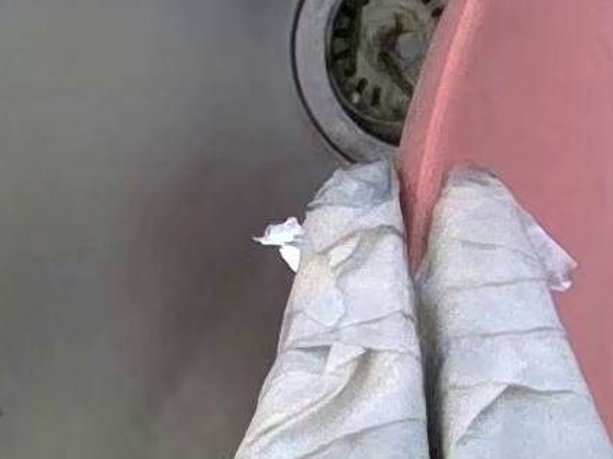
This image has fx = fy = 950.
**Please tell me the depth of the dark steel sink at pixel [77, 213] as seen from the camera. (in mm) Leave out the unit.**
425

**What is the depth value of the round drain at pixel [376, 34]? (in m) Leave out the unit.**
0.473

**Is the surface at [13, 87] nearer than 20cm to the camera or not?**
no

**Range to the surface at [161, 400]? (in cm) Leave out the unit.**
43.2

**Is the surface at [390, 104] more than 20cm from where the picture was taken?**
yes

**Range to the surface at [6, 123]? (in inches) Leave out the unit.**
16.4

